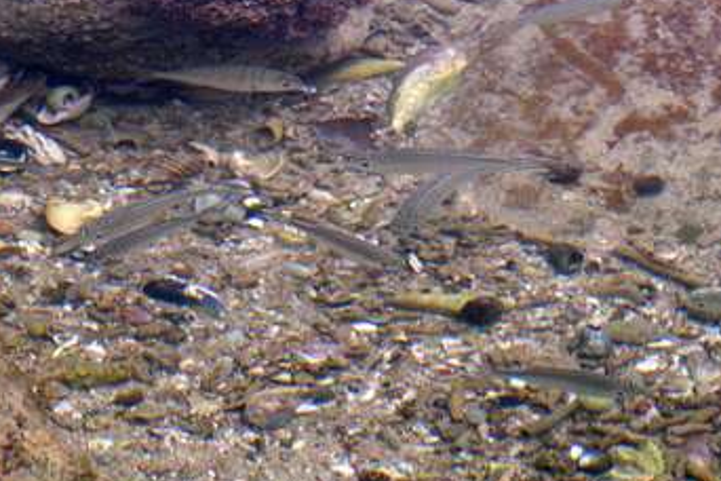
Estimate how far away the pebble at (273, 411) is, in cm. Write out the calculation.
Edges: (242, 410), (297, 410)
Real span ≈ 26.2 cm
Span in the image = 297 - 242 = 55 px
Focal length ≈ 900 px
Distance = focal length * real span / span in the image = 900 * 26.2 / 55 = 428.7 cm
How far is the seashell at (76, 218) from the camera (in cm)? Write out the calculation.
Edges: (43, 210), (102, 213)
Real span ≈ 36.7 cm
Span in the image = sqrt((102 - 43)^2 + (213 - 210)^2) = 59 px
Distance = focal length * real span / span in the image = 900 * 36.7 / 59 = 559.8 cm
